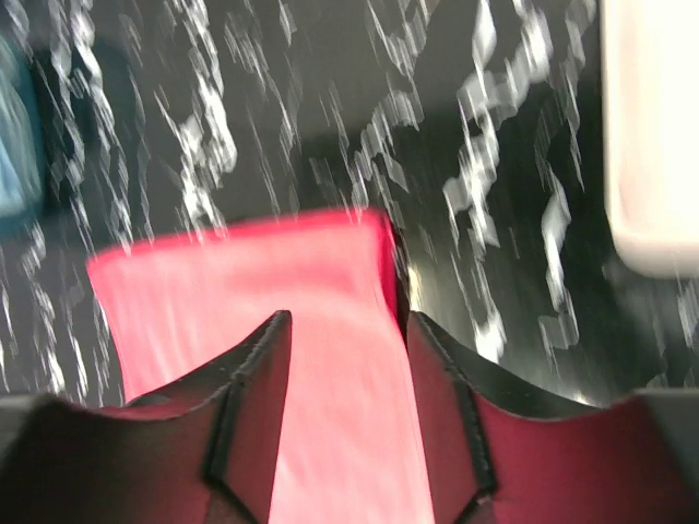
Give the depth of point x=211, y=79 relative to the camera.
Somewhere near 316 mm.
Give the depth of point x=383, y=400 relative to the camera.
Somewhere near 280 mm.
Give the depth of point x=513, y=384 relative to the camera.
Somewhere near 84 mm.
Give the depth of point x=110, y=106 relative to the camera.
Somewhere near 373 mm.
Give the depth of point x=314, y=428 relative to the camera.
Somewhere near 307 mm.
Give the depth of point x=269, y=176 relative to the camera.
Somewhere near 303 mm.
